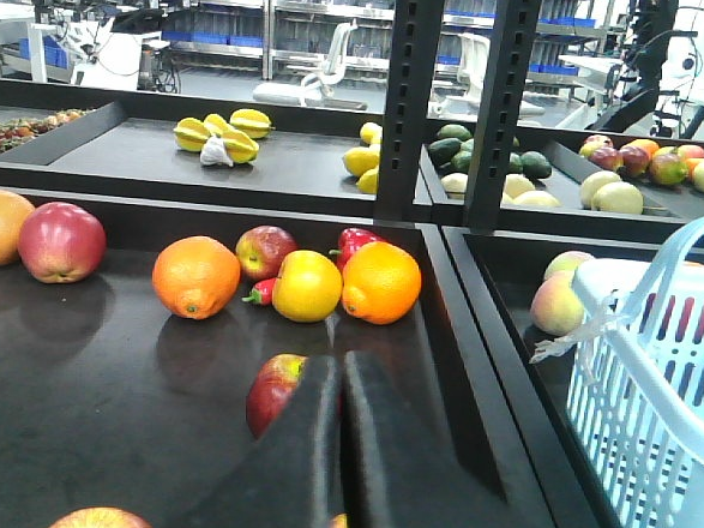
> what depth is the apple seen at x=276, y=390 at
I need it in cm.
~45 centimeters
> Check which of the basket seen at x=661, y=378 and the point at x=168, y=343 is farther from the camera.
the point at x=168, y=343
> I want to know how far the point at x=523, y=255 is from the camera. I need it in cm.
~83 centimeters
> How far from the camera would you say the point at x=469, y=309 is in cm?
~62 centimeters
